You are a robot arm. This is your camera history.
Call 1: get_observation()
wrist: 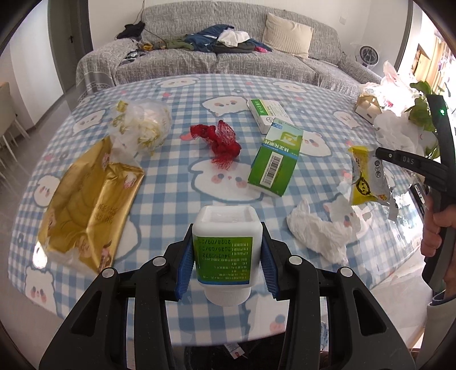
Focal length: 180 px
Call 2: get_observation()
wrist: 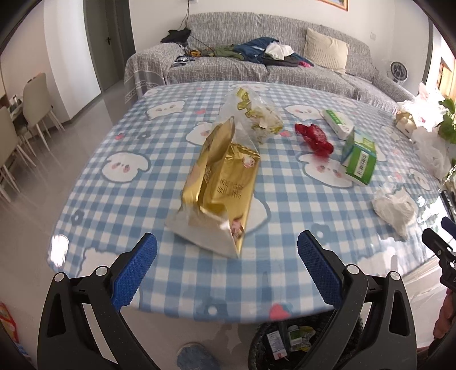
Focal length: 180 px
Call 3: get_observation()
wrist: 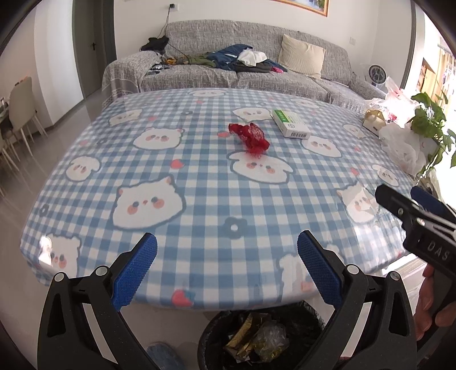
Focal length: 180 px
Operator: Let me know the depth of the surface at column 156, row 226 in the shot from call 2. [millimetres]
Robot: 194 mm.
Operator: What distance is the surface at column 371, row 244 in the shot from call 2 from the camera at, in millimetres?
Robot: 165 mm.
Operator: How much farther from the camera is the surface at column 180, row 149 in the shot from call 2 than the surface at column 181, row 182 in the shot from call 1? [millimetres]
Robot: 56 mm.
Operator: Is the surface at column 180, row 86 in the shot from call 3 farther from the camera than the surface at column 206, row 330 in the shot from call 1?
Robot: Yes.
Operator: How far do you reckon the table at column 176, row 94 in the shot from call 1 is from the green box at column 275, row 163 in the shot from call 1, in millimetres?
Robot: 313 mm.
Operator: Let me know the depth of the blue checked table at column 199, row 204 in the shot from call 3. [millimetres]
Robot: 223 mm.
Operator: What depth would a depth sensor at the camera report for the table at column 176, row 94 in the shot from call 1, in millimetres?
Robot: 370 mm.
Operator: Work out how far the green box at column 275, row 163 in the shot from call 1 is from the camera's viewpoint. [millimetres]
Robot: 202 mm.
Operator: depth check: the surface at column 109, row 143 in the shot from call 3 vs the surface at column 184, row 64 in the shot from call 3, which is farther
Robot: The surface at column 184, row 64 in the shot from call 3.
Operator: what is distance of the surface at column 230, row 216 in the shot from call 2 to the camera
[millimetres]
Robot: 189 mm.
